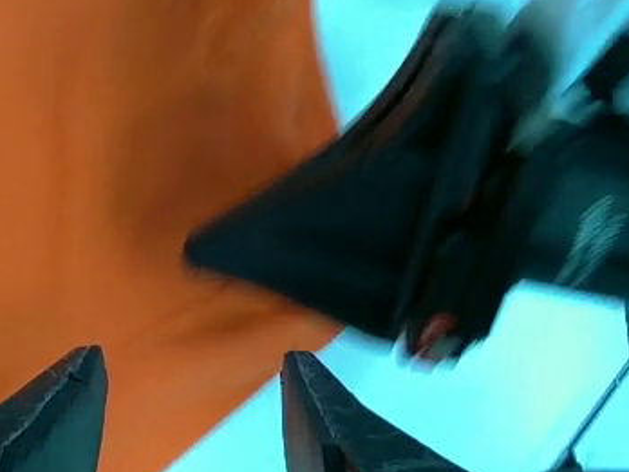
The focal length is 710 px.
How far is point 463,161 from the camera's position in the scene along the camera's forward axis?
203 mm

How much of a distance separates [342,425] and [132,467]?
8.61 inches

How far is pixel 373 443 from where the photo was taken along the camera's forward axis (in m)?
0.093

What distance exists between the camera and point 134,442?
29.0 cm

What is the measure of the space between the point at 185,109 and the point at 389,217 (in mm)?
115

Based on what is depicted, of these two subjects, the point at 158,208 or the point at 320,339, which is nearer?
the point at 158,208

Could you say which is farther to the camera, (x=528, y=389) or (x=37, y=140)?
(x=528, y=389)

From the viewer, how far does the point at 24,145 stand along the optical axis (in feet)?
0.805

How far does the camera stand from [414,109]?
202 millimetres

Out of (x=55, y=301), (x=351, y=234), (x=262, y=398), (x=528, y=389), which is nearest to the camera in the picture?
(x=351, y=234)

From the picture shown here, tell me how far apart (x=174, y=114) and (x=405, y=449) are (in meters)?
0.225

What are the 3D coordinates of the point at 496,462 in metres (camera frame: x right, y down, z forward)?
(0.129, 0.163, 0.520)

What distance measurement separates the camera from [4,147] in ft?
0.786

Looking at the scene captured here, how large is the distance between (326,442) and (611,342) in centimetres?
60.5

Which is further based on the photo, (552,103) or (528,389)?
(528,389)

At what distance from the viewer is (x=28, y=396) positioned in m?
0.107

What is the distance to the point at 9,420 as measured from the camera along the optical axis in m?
0.096

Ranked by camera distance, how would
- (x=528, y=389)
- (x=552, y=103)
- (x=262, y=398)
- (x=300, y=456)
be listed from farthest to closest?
(x=528, y=389) → (x=262, y=398) → (x=552, y=103) → (x=300, y=456)

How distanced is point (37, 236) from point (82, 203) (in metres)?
0.022

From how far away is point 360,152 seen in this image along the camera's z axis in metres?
0.219

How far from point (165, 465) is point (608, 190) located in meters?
0.209

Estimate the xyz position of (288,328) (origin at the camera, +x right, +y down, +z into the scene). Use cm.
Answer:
(-1.3, 4.3, 33.0)

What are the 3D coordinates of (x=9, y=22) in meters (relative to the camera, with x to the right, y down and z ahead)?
(-0.106, -0.074, 0.239)
